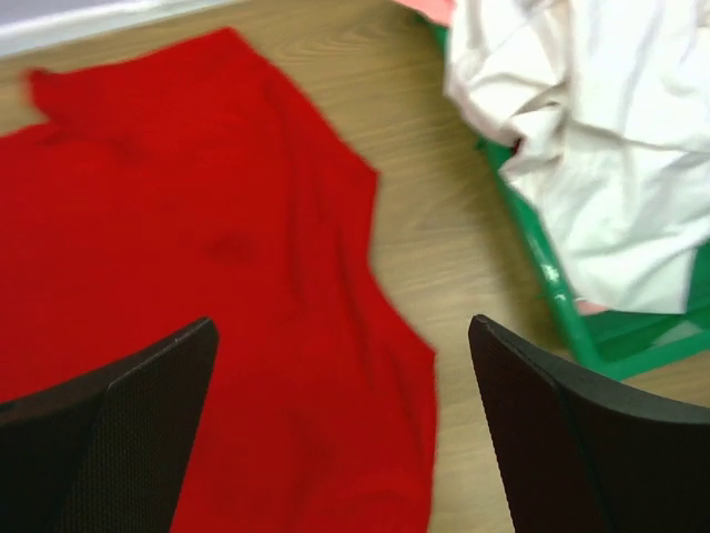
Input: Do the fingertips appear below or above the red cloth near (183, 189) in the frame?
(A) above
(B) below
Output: (B) below
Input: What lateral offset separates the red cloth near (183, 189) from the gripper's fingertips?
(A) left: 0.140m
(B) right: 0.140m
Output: (A) left: 0.140m
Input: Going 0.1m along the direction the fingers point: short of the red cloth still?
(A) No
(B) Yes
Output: (B) Yes
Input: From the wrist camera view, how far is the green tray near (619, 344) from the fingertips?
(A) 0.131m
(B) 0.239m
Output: (B) 0.239m
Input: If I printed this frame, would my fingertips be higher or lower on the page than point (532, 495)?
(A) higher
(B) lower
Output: (A) higher
